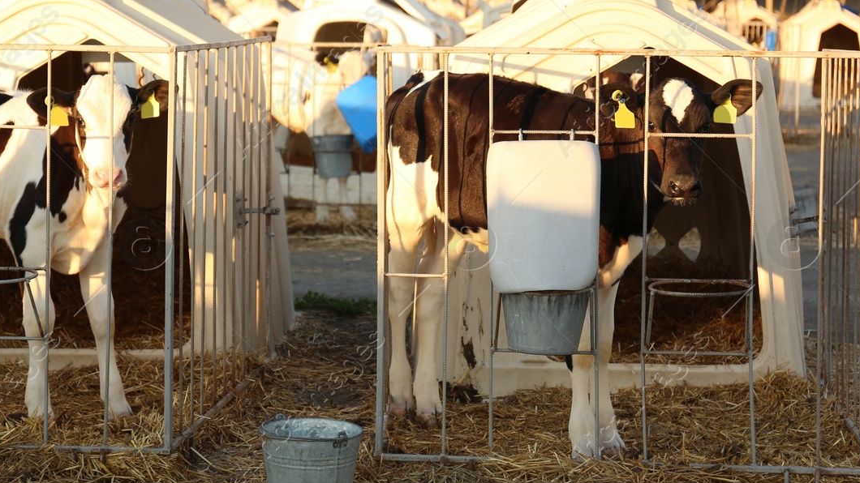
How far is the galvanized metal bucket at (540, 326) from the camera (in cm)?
538.7
